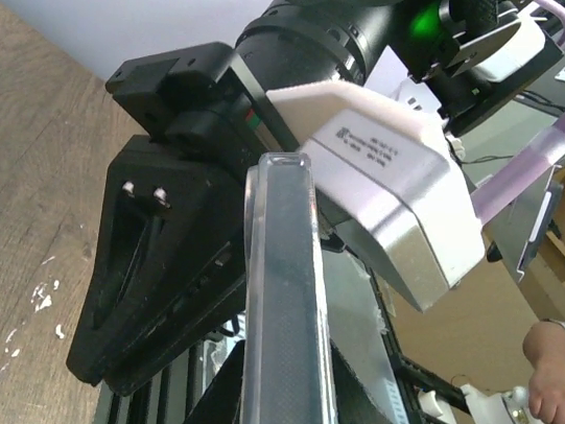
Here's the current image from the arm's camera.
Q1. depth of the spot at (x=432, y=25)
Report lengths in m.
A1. It's roughly 0.192 m from the lens.

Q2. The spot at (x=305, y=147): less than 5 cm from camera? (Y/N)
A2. N

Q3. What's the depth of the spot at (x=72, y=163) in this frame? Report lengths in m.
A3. Somewhere near 0.457 m.

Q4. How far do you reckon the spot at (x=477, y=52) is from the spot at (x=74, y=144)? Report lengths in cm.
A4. It's about 43.7 cm.

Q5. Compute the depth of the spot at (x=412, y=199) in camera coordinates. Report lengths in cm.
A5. The depth is 8.7 cm.

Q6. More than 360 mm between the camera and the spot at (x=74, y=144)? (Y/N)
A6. Y

